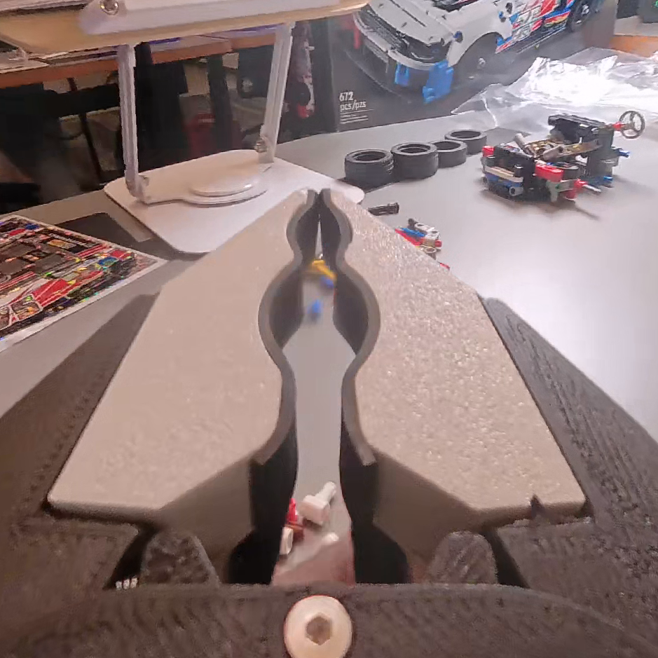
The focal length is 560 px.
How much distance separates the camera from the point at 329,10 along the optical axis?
0.44 m

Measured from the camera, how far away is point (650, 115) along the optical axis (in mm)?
526

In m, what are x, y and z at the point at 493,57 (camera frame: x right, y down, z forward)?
(0.202, -0.337, 0.649)

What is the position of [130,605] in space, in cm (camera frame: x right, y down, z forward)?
(-1.8, 2.4, 5.6)

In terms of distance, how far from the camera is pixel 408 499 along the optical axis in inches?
2.86

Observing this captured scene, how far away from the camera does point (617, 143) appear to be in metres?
0.54

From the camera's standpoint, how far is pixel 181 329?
0.295 feet

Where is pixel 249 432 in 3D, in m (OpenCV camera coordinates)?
(-0.010, 0.012, 0.076)

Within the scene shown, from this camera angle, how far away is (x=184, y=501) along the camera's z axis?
6.8 centimetres

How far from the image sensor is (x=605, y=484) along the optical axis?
0.233 feet

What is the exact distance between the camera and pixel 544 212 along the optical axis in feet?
1.36

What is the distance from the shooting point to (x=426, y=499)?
70 mm
